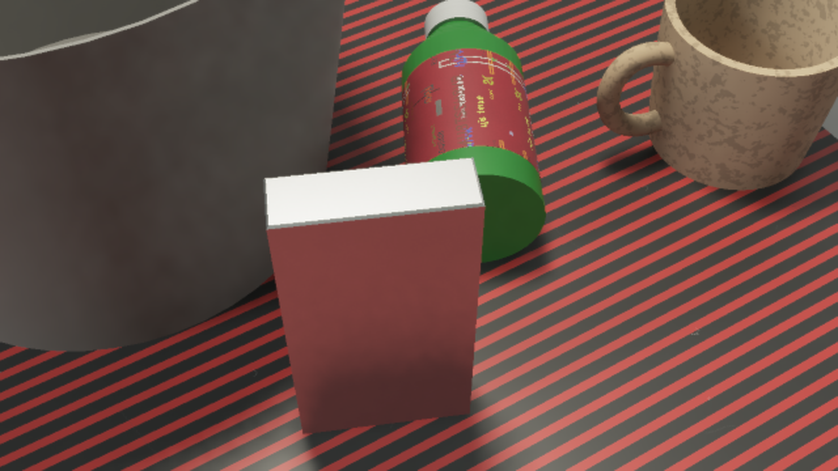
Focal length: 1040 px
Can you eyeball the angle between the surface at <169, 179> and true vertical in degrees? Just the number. 8
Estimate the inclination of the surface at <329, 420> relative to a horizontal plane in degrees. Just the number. 90
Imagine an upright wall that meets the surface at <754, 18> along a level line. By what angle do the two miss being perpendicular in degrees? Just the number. 86
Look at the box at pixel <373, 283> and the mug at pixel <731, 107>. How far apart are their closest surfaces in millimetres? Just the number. 125
